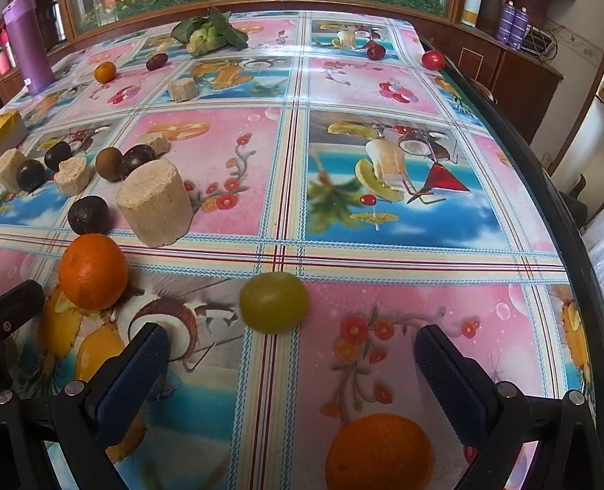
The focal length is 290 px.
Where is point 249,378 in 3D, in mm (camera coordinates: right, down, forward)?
(-20, 51, 102)

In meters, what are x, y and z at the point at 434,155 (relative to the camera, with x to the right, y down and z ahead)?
(0.096, -0.063, 0.188)

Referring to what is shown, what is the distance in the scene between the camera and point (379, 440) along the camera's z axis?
8.6 centimetres

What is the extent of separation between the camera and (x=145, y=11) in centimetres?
83.4

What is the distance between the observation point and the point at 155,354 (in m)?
0.093

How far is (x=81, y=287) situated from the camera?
3.72 inches

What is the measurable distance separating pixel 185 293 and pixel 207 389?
4.4cm

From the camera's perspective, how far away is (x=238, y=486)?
0.247ft

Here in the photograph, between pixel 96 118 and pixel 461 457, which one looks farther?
pixel 96 118

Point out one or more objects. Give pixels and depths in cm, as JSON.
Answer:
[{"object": "green grape", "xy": [274, 302], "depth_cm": 10.2}]

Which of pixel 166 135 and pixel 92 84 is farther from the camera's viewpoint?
pixel 92 84

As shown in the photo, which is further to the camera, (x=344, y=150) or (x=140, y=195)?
(x=344, y=150)

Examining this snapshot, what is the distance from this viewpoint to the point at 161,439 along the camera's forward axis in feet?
0.272

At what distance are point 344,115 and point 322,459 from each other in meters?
0.221

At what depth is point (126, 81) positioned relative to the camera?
10.66 inches

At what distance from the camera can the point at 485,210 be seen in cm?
16.0

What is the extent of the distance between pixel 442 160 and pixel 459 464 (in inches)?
7.31

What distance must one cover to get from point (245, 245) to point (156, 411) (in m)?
0.085
